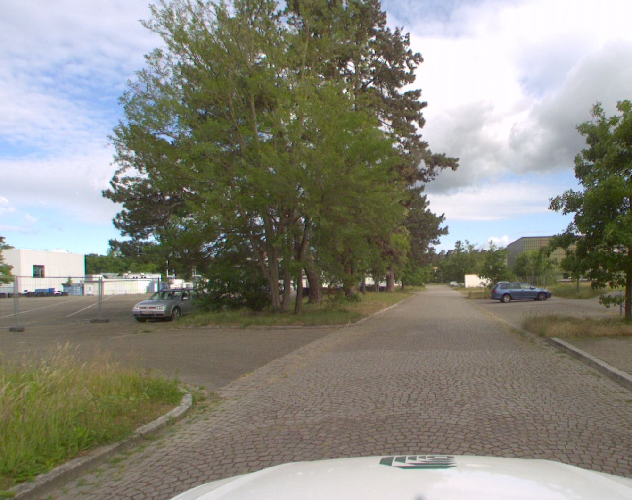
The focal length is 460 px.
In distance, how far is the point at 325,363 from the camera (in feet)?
29.8

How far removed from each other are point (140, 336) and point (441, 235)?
46.1m

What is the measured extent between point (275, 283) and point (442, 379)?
1372 centimetres

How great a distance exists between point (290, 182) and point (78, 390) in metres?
10.4

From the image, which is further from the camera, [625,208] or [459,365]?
[625,208]

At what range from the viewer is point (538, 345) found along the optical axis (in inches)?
402

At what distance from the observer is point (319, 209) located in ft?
49.9

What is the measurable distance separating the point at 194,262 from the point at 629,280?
859 inches

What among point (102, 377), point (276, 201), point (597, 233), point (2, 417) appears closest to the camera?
point (2, 417)

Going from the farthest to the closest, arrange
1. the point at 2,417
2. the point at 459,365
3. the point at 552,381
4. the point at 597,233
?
the point at 597,233, the point at 459,365, the point at 552,381, the point at 2,417

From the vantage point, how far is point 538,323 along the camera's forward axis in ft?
40.2

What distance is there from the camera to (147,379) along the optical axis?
6966mm

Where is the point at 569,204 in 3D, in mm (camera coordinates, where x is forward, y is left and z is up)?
(12540, -7546, 1391)

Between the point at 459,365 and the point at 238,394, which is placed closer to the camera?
the point at 238,394

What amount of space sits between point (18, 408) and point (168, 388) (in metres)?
2.33

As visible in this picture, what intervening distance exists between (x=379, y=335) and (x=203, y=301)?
30.3ft

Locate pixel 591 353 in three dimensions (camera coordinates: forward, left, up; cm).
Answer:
(801, -541, -199)

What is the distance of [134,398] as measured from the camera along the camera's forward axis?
5.55 meters

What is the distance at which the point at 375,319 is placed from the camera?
839 inches

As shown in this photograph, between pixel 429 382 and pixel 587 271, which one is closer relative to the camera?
pixel 429 382

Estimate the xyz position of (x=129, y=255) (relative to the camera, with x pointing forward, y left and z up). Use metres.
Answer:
(24.82, 8.75, -0.36)

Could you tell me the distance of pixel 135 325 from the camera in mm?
21499

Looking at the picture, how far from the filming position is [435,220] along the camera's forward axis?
176 ft
